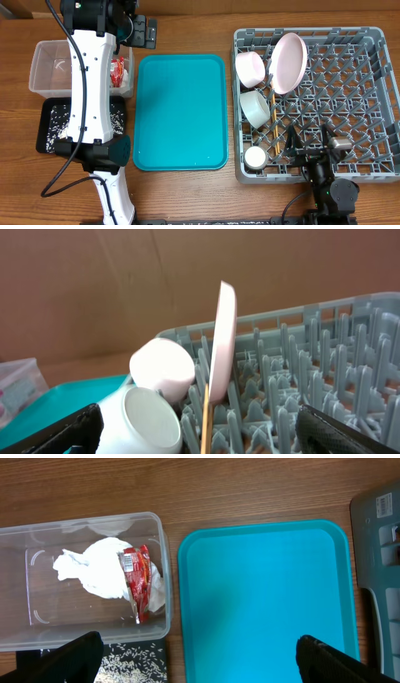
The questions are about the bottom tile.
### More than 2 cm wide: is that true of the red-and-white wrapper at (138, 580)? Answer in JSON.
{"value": true}

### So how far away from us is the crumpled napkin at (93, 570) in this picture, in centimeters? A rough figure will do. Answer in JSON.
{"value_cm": 37}

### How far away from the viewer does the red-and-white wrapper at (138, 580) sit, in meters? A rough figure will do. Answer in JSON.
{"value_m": 0.36}

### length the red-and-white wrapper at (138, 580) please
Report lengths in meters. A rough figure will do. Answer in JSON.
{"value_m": 0.12}

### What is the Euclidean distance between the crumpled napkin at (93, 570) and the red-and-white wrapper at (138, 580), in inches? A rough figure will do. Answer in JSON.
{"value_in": 3}

